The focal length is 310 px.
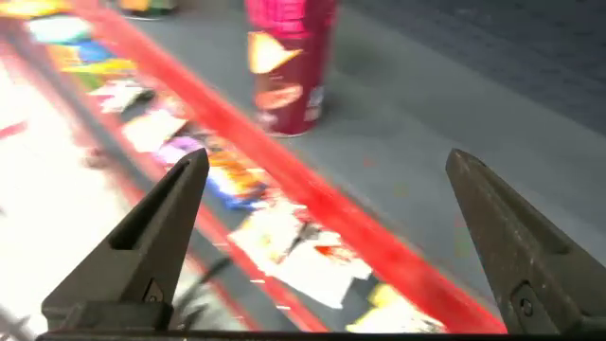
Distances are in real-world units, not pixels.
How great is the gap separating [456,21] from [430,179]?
25.9cm

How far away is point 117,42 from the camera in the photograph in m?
0.415

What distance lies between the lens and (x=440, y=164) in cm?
31.8

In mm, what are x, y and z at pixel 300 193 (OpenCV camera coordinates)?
(-4, 19, 298)

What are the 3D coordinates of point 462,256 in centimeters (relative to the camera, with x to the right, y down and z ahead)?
(12.8, 6.7, 25.7)

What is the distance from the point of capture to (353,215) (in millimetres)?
271

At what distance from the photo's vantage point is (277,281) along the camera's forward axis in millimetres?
643

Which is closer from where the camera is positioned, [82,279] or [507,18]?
[82,279]

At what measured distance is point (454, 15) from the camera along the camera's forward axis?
1.388 feet

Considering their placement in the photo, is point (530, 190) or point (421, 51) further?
point (421, 51)

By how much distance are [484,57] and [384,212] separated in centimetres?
29.8

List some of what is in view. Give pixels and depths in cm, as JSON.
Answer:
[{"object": "maroon can", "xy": [289, 65], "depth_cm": 23.1}]

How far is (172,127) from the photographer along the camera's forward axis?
82.5cm

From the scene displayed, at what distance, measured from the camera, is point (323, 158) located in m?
0.299

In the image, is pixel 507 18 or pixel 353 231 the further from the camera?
pixel 507 18

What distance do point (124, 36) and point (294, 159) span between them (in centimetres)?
29.7

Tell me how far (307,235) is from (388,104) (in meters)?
0.383

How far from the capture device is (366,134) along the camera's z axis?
33.0 cm
